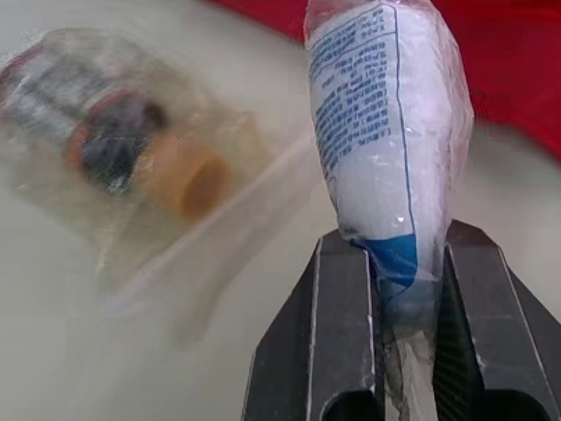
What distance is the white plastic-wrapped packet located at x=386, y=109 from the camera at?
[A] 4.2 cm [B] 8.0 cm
[B]
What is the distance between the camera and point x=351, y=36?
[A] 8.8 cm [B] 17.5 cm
[A]
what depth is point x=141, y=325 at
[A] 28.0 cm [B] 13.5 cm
[B]
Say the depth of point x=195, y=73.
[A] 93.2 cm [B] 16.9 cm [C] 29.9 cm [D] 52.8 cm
[B]
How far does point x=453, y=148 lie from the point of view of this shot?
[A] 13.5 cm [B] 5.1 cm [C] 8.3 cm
[C]
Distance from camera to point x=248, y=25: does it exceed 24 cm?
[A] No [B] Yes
[A]
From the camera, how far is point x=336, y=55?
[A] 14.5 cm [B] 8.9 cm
[B]
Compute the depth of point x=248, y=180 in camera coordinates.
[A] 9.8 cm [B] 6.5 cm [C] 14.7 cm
[C]
